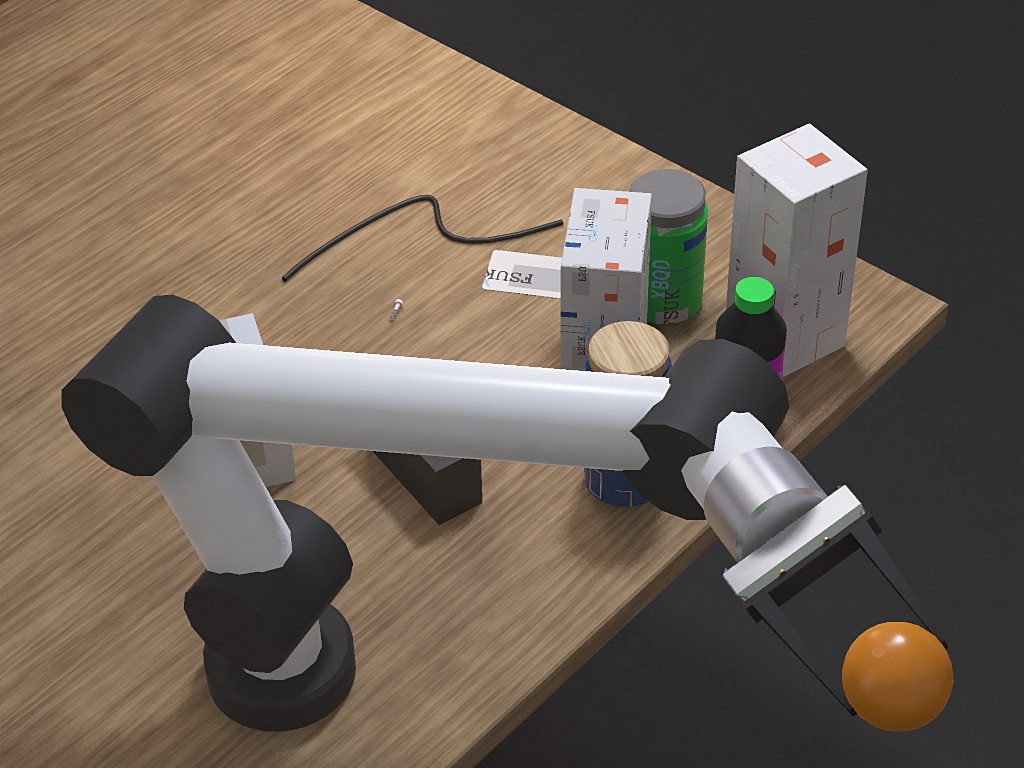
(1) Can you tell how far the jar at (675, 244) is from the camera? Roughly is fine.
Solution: Around 1.8 metres.
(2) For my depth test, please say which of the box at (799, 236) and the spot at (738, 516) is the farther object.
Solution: The box at (799, 236) is deeper.
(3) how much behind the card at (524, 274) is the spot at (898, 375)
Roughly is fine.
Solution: by 0.9 metres
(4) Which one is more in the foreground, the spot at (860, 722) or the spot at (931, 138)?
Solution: The spot at (860, 722) is closer to the camera.
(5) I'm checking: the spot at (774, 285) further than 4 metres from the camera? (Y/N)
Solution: N
